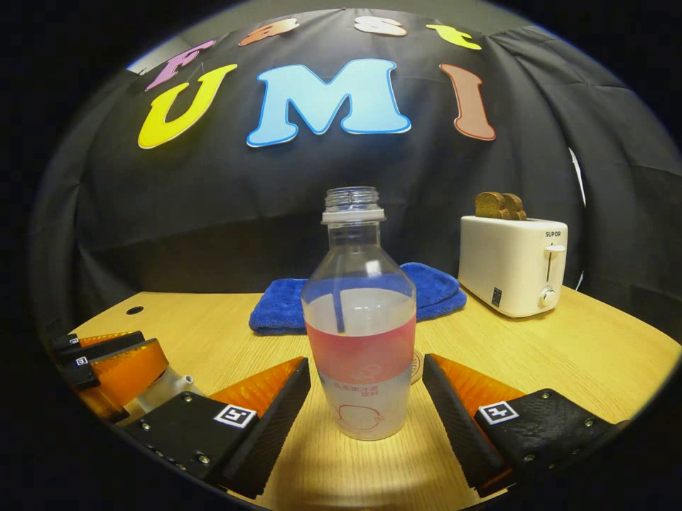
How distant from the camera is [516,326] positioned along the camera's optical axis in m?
0.239

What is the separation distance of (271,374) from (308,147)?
0.453 metres

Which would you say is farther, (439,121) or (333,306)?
(439,121)

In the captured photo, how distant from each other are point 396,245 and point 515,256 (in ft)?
0.833

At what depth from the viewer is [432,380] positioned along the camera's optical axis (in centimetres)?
10.7

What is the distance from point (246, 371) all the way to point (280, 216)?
0.335 meters

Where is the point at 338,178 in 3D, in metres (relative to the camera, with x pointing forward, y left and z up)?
(0.433, 0.008, 0.176)

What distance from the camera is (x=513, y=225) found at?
0.793 feet

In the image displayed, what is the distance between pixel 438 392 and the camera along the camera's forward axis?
9.5 cm

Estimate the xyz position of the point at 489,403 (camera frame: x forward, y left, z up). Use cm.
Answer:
(6.4, -6.5, -7.7)

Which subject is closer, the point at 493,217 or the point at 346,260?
the point at 346,260

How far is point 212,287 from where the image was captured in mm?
501

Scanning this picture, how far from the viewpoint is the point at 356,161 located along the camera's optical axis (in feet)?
1.398

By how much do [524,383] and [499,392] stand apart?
141 millimetres

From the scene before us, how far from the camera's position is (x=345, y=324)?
89mm

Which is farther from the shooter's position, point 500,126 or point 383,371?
point 500,126

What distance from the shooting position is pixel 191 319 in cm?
35.8
